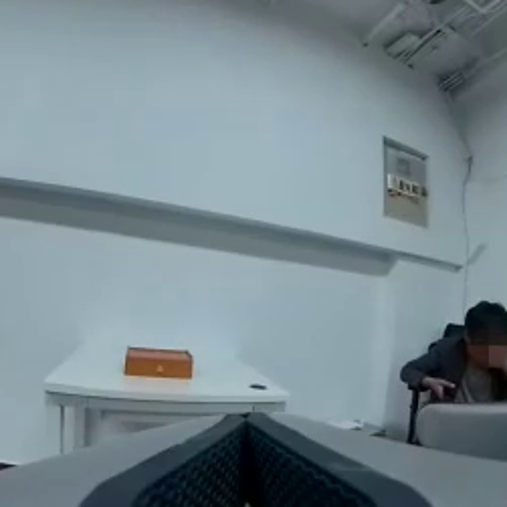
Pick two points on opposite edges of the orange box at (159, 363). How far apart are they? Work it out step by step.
Real size ≈ 25.1 cm
Endpoints: (126, 361), (192, 366)
Size in the image = sqrt((192 - 126)^2 + (366 - 361)^2) = 66 px
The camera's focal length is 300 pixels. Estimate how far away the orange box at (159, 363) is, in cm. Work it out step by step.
Depth = focal length * real size / size in the image = 300 * 25.1 / 66 = 114.1 cm
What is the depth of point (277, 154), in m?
1.646
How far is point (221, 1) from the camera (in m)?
1.617
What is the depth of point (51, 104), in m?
1.288
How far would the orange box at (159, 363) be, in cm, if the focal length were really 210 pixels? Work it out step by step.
Depth = focal length * real size / size in the image = 210 * 25.1 / 66 = 79.9 cm
